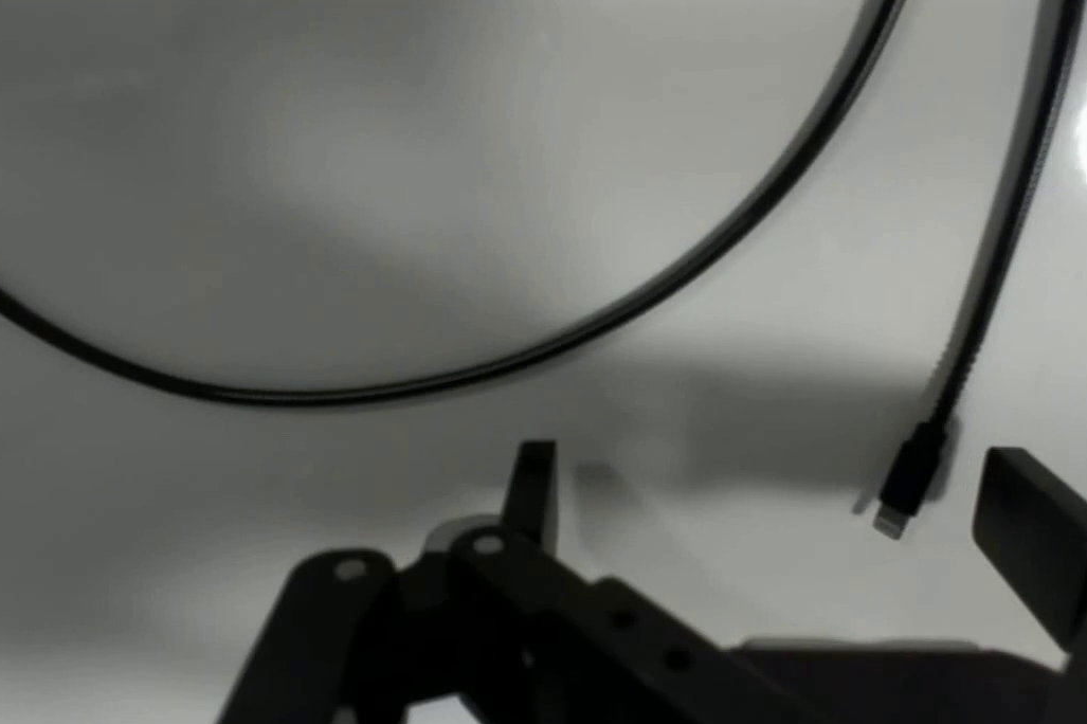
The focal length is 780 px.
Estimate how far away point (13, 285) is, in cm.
15.8
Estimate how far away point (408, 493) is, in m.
0.176
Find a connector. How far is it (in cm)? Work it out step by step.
Location: (912, 469)
Opposite edges: (883, 534), (936, 423)
Apparent size = sqrt((936 - 883)**2 + (534 - 423)**2) = 123 px
Physical size ~ 2.7 cm
Distance from the camera = focal length * physical size / apparent size = 780 * 2.7 / 123 = 17.1 cm
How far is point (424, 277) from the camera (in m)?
0.157
